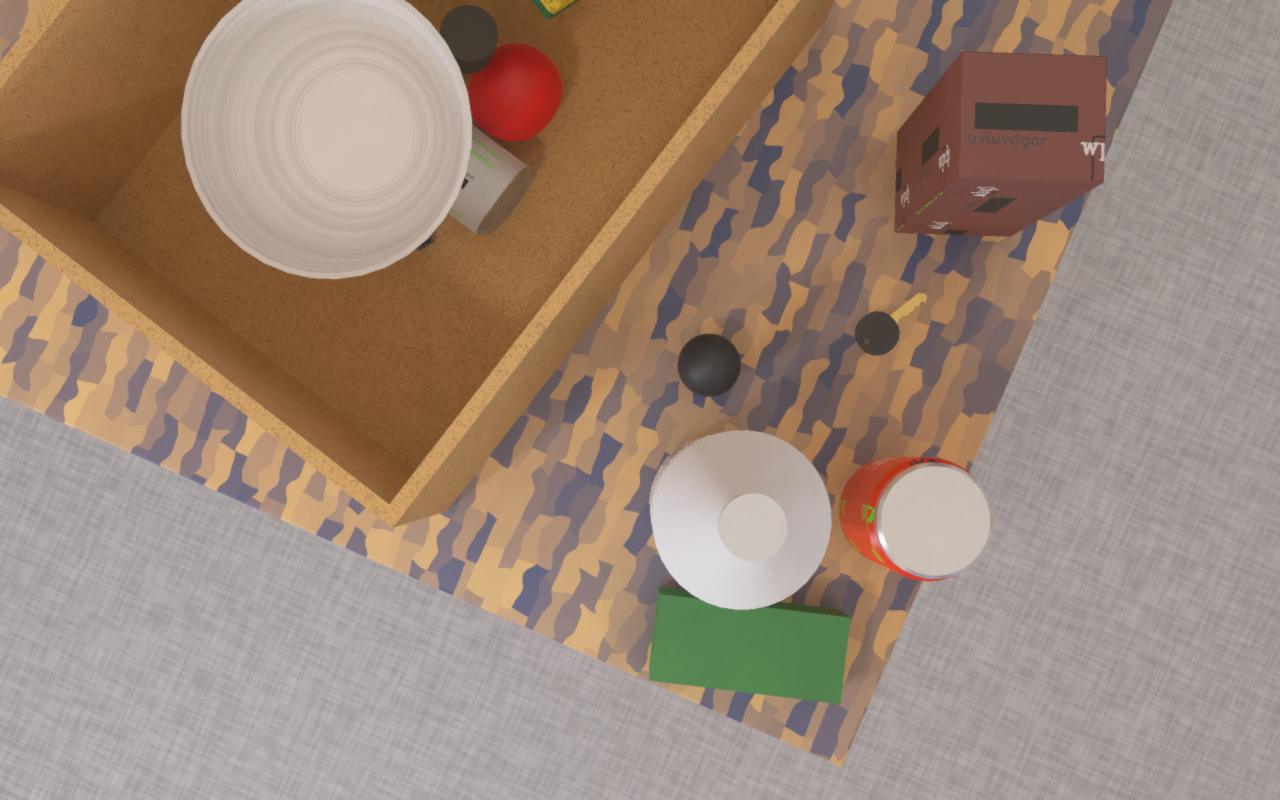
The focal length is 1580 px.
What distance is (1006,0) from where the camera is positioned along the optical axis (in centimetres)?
101.8

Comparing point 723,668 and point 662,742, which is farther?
point 662,742

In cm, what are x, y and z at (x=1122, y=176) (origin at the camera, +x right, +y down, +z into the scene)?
(51.3, -23.8, 167.9)

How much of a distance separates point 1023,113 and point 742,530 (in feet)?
0.910

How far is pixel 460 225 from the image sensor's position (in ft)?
3.314

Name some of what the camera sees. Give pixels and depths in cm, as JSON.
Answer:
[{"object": "bottle", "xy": [740, 518], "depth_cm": 69.7}, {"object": "bowl", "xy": [326, 132], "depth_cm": 87.4}]

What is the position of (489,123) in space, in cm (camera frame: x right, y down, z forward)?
(-9.2, -16.9, 96.7)

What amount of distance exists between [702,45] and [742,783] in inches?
35.60

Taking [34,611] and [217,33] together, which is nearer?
[217,33]

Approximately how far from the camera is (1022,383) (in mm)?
1672

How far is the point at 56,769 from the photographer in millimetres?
1659

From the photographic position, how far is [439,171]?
2.809ft

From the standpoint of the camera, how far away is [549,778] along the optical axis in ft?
5.443

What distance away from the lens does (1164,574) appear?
1666 millimetres

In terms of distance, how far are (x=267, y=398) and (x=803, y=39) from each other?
0.395 m

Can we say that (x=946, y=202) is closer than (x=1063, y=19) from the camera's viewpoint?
Yes

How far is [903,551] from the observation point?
85.6 cm

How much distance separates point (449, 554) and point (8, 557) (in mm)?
859
